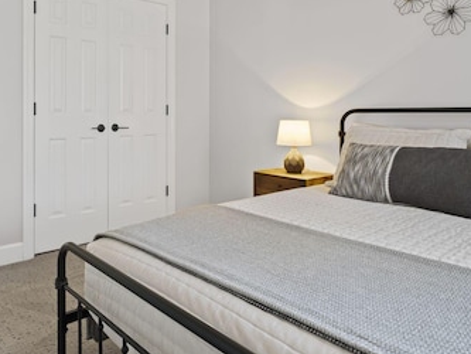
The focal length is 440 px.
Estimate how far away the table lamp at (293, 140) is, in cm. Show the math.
Opposite edges: (294, 119), (294, 174)
Physical size ≈ 40.8 cm
Size in the image = 174 − 119 = 55 px
Depth = focal length × physical size / size in the image = 440 × 40.8 / 55 = 326.4 cm
